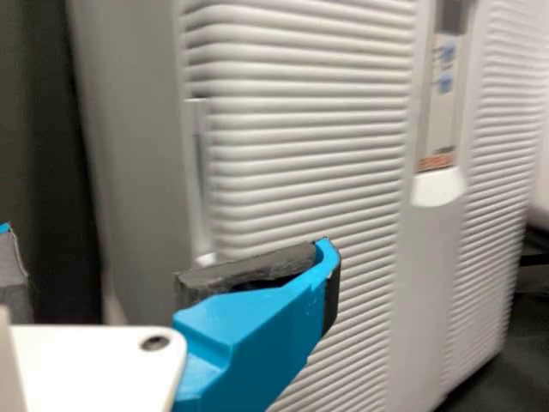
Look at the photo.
Operator: Depth to pixel (239, 160), please. Reply in plain English.
Robot: Somewhere near 18.2 centimeters.
Operator: Please report the distance between the lens and pixel (178, 176). Reply in plain English.
Robot: About 20.9 centimeters.
Operator: how far is pixel (239, 160) from pixel (336, 101) in real life
Reply in plain English.
Robot: About 6.2 centimeters apart.
Operator: Can you see whether pixel (441, 289) or pixel (336, 101) is farther from the camera? Reply in plain English.
Robot: Pixel (441, 289) is farther.
